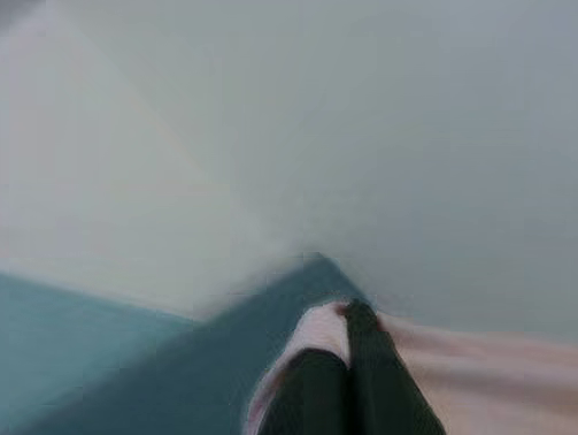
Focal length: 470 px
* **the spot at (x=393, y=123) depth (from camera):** 0.77 m
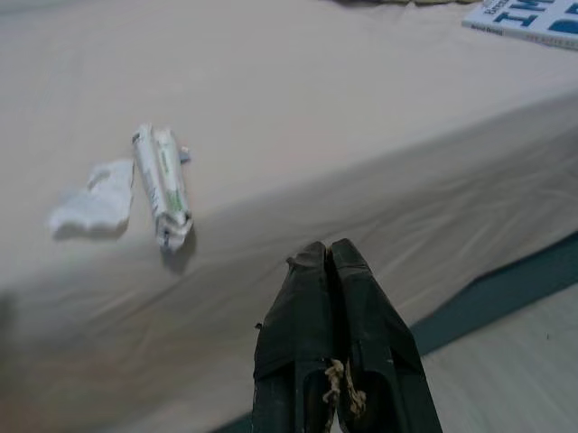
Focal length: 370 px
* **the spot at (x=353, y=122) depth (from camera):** 0.33 m
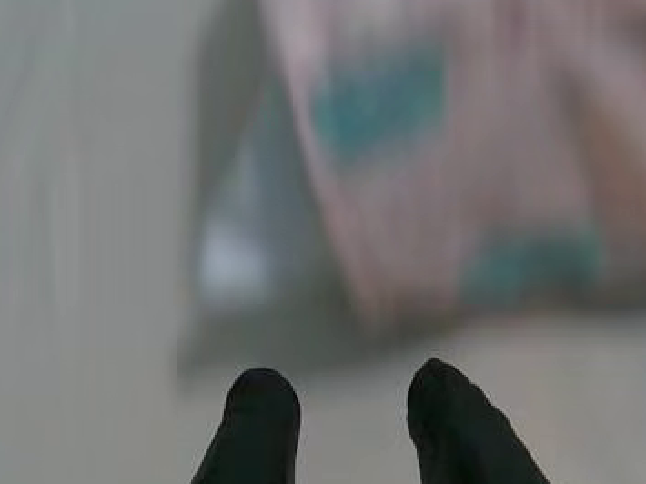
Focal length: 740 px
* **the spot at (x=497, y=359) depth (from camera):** 0.21 m
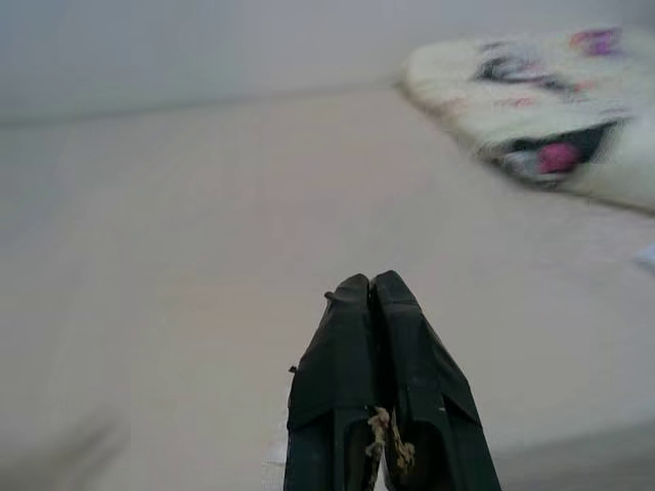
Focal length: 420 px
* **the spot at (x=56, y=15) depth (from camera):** 0.84 m
